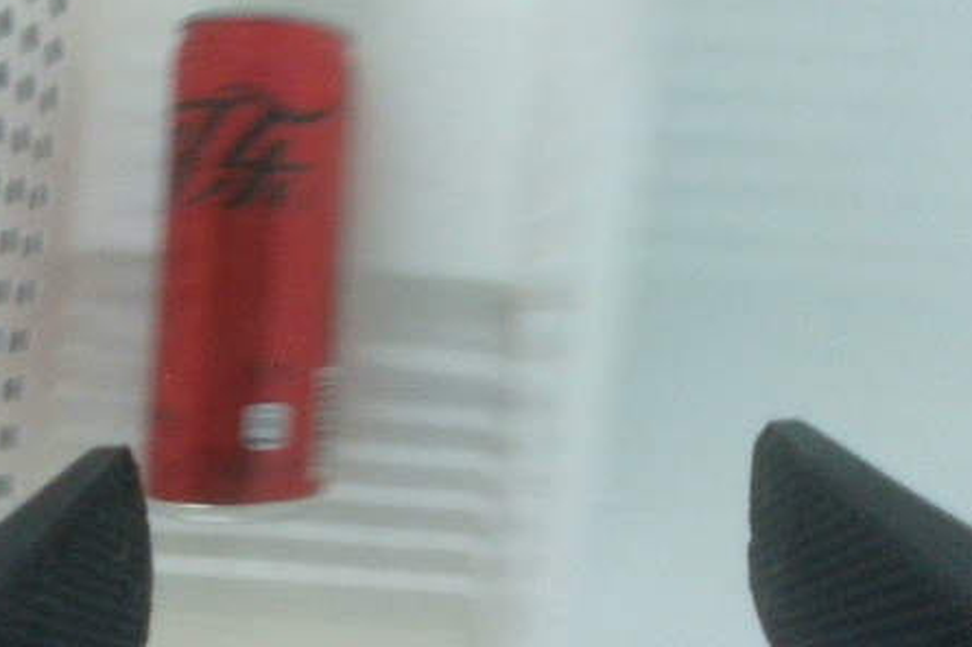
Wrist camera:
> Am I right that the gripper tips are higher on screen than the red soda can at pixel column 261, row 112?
No.
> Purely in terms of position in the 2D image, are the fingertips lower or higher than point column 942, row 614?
In the 2D image, the fingertips appear higher than point column 942, row 614.
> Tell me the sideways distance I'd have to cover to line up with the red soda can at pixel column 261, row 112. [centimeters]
About 4.8 centimeters left, I think.
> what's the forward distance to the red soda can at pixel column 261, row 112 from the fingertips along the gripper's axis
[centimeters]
15.8 centimeters.
